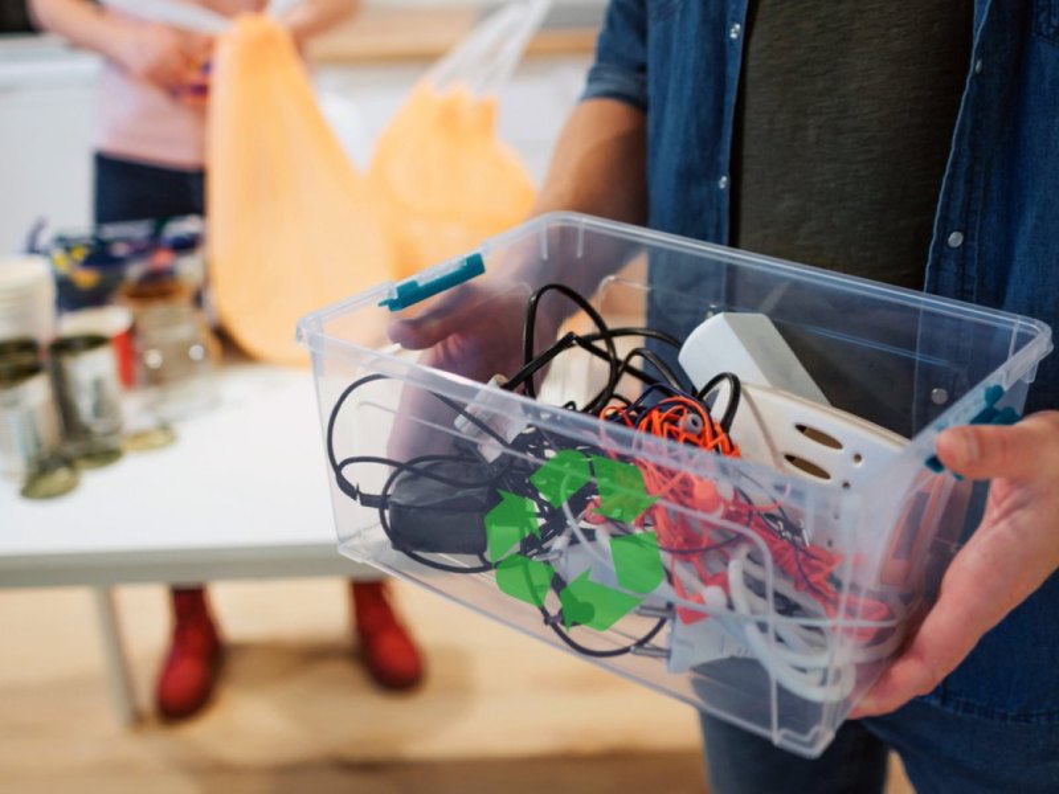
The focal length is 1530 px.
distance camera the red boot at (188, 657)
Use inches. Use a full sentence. The red boot at (188, 657) has a depth from the camera of 91.2 inches.
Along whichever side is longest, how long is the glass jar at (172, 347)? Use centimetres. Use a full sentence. The span of the glass jar at (172, 347) along its longest direction is 17.4 centimetres.
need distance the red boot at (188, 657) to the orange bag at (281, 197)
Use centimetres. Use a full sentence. The 3D distance between the red boot at (188, 657) and the orange bag at (281, 197) comes to 78.1 centimetres.
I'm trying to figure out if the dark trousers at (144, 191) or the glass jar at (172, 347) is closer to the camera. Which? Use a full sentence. Between the dark trousers at (144, 191) and the glass jar at (172, 347), the one more in the foreground is the glass jar.
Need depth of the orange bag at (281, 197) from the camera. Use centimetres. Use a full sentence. The depth of the orange bag at (281, 197) is 192.1 centimetres.
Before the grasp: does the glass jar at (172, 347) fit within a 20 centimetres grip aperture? yes
